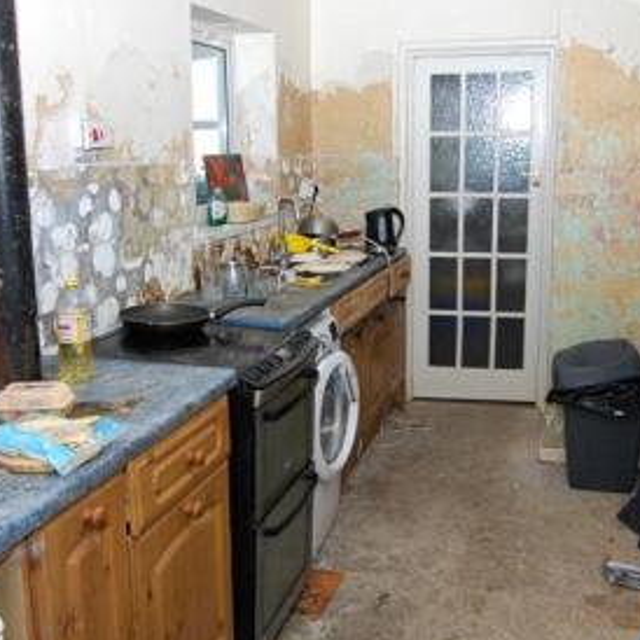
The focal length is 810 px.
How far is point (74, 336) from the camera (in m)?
2.013
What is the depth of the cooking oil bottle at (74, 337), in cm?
205.5
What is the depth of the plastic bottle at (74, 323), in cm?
205.5
